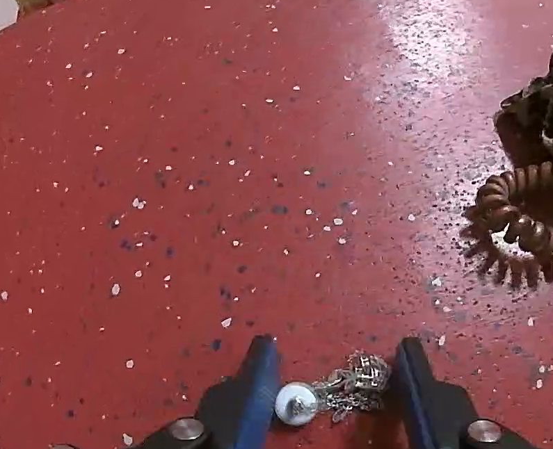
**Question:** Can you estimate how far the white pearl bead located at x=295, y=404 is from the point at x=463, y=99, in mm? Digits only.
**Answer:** 140

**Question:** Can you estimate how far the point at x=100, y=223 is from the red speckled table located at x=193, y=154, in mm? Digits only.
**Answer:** 45

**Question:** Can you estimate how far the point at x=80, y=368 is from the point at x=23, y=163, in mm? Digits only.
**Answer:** 103

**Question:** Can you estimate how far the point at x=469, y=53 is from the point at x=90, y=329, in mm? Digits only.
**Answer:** 201

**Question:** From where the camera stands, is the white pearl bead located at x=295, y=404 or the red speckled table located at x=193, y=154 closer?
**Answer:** white pearl bead

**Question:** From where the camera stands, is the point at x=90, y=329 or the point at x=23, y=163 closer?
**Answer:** point at x=90, y=329

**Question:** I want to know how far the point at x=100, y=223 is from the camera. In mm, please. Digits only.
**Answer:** 157

